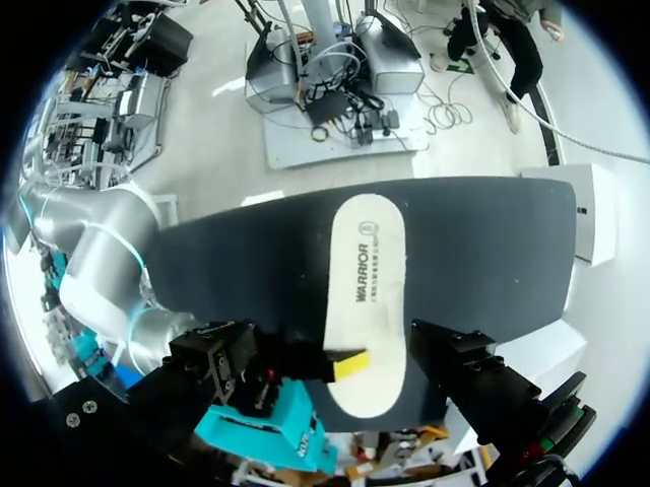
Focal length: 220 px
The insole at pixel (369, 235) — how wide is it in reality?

~0.067 m

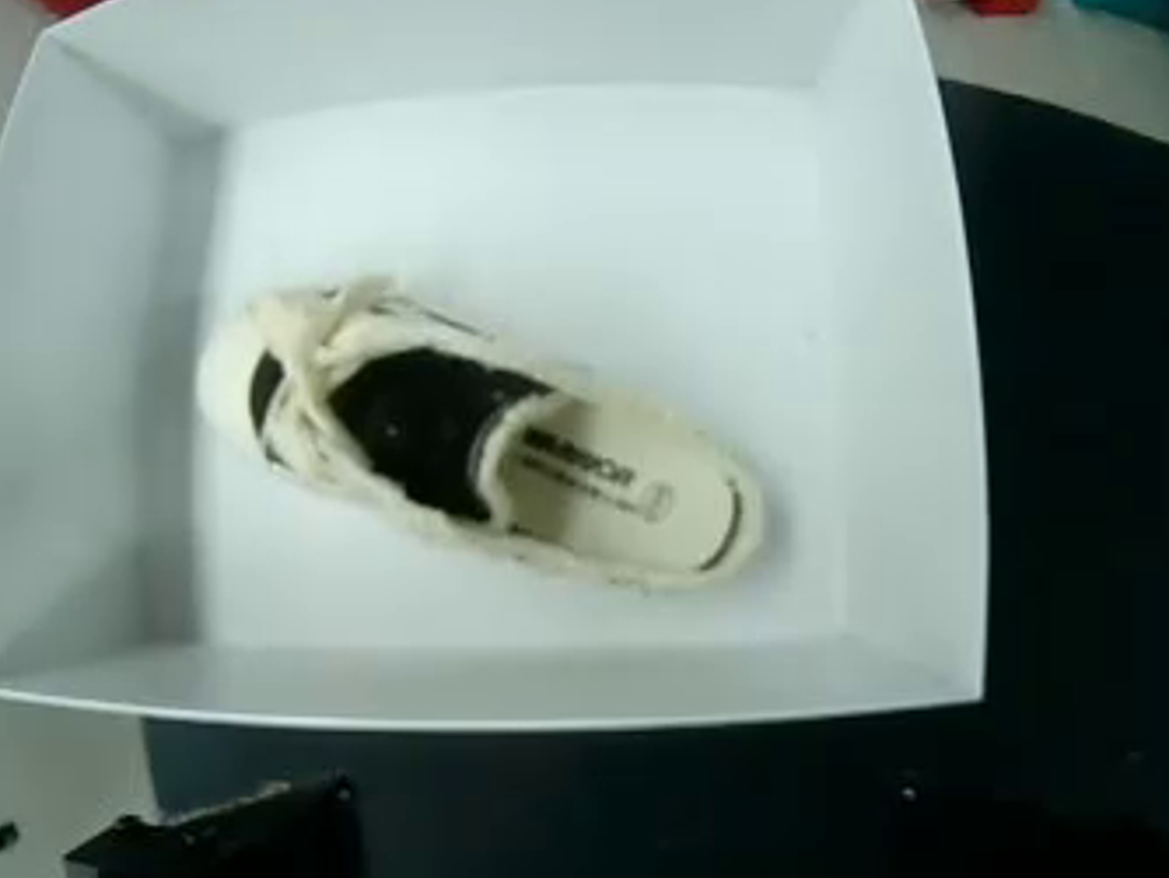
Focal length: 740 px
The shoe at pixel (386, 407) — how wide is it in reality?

~0.077 m

